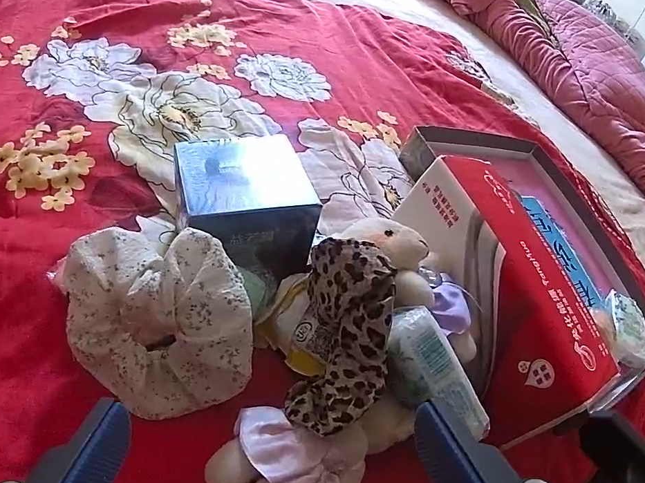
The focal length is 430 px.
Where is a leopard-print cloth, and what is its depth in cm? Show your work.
Location: (350, 287)
Edge pixels: (327, 435), (361, 241)
Apparent size = √((361 − 327)² + (435 − 241)²) = 197 px
Real size ≈ 8.6 cm
Distance = focal length × real size ÷ apparent size = 430 × 8.6 ÷ 197 = 18.8 cm
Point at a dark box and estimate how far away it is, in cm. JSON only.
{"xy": [247, 193], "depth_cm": 22.6}
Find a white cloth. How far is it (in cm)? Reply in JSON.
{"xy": [132, 299], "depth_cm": 18.3}
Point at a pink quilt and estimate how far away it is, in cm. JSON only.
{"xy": [592, 74], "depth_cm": 65.9}
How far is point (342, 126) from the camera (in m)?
0.386
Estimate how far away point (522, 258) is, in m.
0.217
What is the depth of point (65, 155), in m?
0.290
